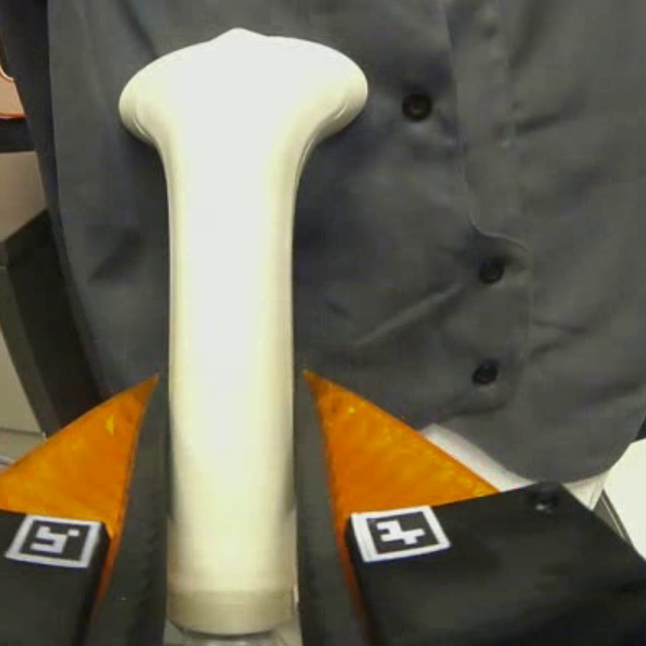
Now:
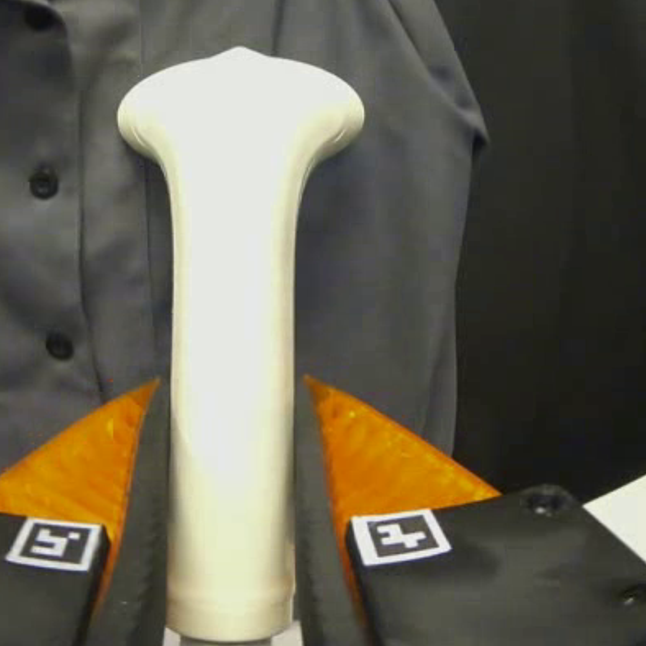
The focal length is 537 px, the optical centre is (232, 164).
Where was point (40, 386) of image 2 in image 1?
[397, 151]
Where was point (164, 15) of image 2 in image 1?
out of view
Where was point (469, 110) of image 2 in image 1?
out of view
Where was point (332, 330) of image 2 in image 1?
out of view
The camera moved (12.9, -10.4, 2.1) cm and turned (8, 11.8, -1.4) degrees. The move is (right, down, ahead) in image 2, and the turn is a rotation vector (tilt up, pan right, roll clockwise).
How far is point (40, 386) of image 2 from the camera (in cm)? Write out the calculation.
In image 1: (397, 151)
Lens distortion: too large to triangulate
Depth ≈ 25.0 cm
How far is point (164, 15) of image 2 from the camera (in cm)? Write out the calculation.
In image 1: out of view, so can't triangulate
Depth ≈ 27.5 cm
